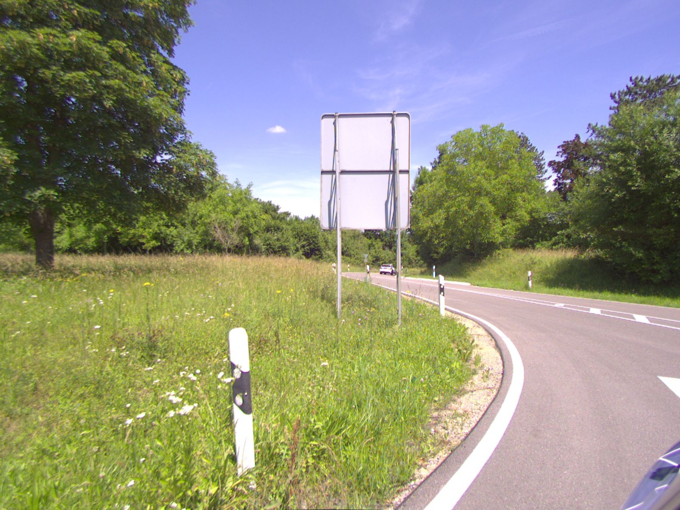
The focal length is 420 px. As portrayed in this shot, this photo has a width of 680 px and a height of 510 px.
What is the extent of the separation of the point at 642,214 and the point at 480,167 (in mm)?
14581

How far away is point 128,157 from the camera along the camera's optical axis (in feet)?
41.3

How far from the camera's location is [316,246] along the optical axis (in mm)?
60949

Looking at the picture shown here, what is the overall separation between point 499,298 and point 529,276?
8645mm

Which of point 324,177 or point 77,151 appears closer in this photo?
point 324,177

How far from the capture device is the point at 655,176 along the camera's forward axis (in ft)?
62.8

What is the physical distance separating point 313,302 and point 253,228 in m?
36.0

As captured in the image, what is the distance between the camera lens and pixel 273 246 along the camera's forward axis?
5001 centimetres

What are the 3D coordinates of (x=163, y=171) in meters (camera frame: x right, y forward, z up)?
(-6.06, 14.37, 2.75)

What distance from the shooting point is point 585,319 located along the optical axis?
10.3 m

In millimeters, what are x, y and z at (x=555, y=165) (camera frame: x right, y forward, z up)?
(24931, 49199, 9925)

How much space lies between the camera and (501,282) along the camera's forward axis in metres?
25.3

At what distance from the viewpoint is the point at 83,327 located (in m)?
6.01

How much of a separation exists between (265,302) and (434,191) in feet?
103

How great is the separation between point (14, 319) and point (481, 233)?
33.9 metres

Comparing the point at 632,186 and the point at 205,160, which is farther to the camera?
the point at 632,186

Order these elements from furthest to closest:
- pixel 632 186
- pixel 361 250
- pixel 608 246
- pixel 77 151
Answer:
pixel 361 250, pixel 608 246, pixel 632 186, pixel 77 151

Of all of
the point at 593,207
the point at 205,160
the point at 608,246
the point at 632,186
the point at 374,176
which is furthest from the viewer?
the point at 593,207

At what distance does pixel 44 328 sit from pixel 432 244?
43.0m

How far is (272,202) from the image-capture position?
69.5 metres

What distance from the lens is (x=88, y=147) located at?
1131 cm

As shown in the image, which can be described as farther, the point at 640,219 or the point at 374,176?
the point at 640,219

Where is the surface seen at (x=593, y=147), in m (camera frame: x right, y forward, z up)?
(27.11, 45.47, 11.10)
